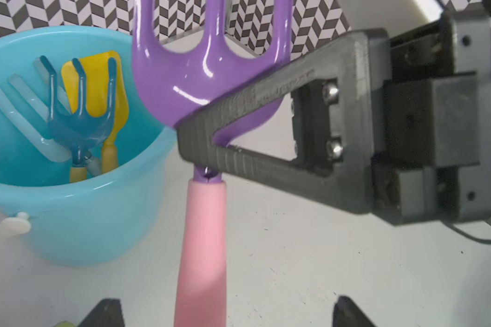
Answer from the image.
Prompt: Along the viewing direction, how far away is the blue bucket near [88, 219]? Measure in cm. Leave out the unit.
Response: 28.7

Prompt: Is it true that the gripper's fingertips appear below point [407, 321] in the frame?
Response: no

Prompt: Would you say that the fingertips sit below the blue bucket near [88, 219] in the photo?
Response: yes

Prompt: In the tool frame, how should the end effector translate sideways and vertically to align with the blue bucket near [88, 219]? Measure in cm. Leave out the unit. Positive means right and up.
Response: (-10.3, -11.8)

